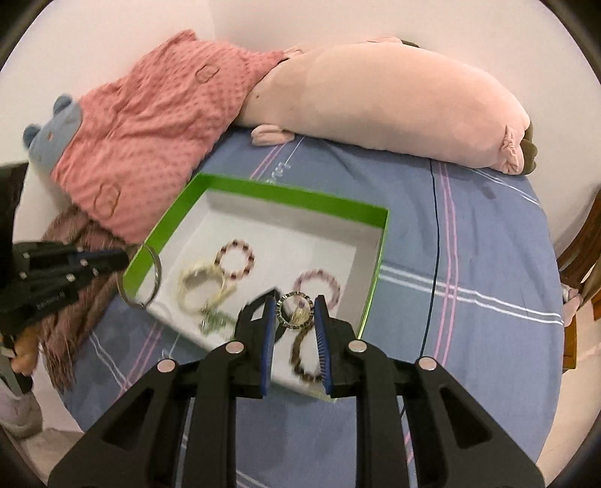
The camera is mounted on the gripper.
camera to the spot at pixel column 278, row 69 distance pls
Maybe 39.5 cm.

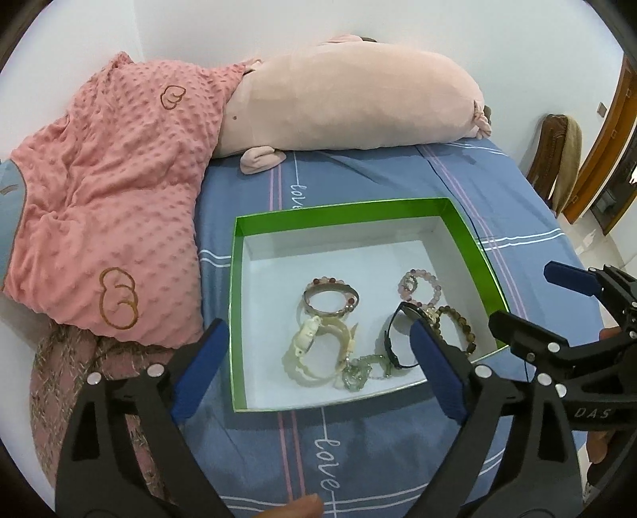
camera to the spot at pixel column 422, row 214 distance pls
Maybe 30.1 cm.

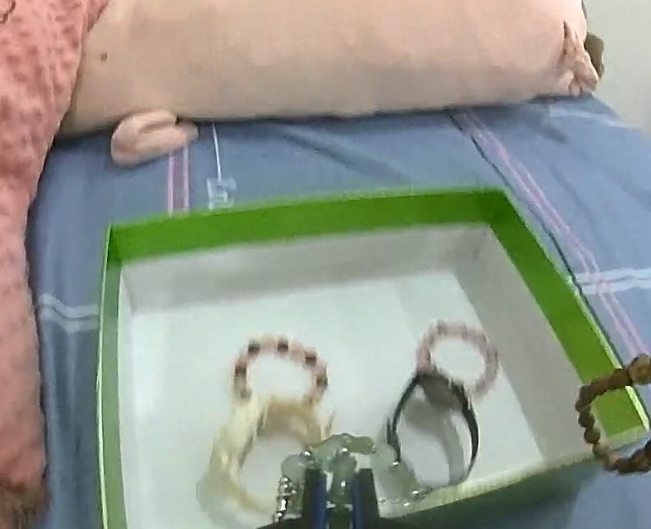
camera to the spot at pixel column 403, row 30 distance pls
Maybe 46.9 cm.

